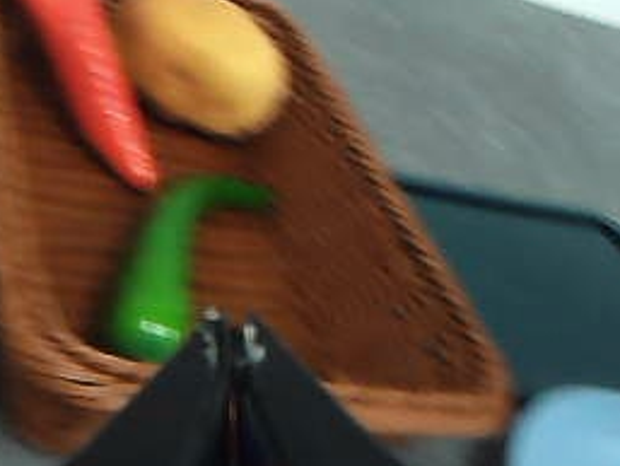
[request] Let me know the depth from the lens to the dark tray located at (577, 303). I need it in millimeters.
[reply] 617 mm
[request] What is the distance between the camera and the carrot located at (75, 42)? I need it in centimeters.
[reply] 46.2 cm
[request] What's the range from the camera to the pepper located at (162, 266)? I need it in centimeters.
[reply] 39.7 cm
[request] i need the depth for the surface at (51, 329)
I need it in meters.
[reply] 0.314 m
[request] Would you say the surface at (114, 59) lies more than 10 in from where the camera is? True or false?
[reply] true
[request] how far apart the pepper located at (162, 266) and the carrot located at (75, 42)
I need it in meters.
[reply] 0.125 m
